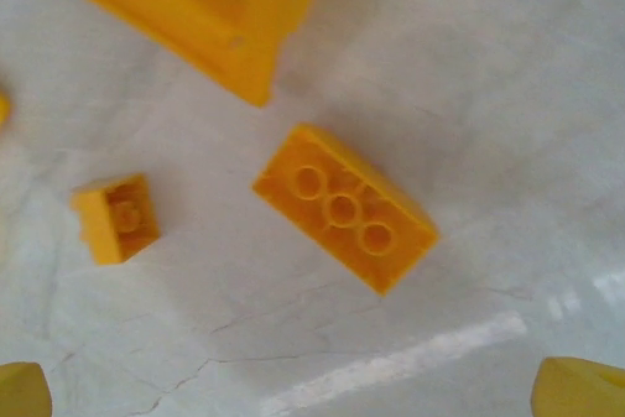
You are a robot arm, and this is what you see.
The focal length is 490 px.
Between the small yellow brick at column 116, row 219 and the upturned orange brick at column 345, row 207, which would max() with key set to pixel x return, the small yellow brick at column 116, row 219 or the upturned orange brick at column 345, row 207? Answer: the upturned orange brick
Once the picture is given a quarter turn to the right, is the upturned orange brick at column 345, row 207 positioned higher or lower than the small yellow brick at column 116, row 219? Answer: lower
